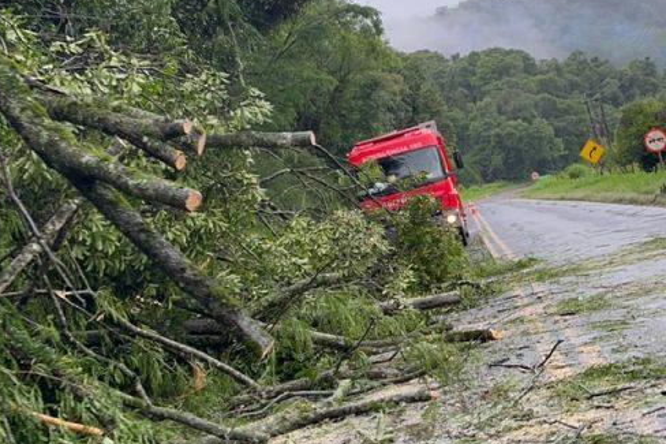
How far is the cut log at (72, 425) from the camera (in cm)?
484.8
